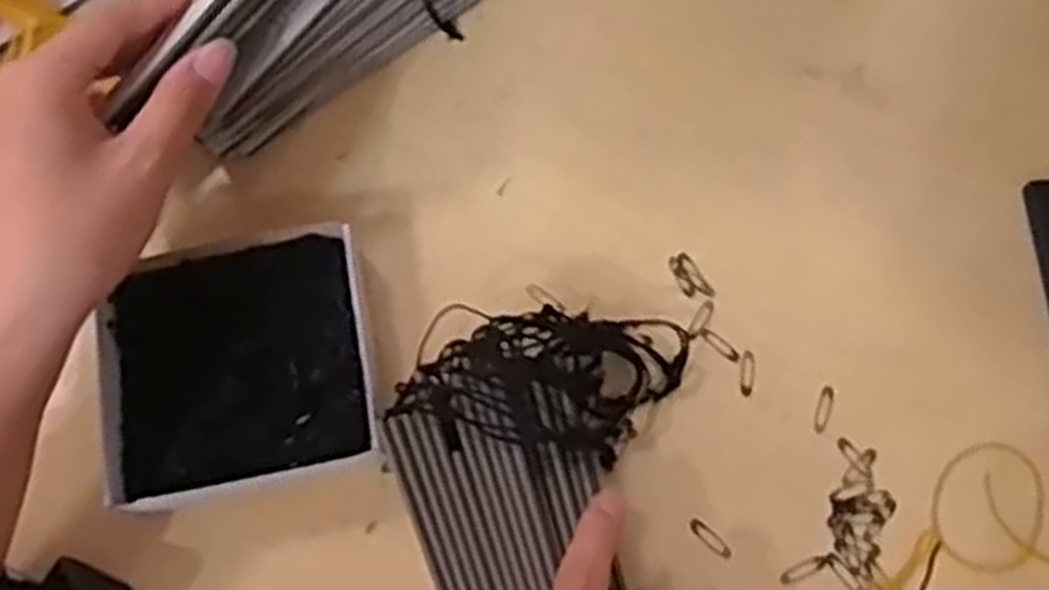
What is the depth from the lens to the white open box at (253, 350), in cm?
42.8
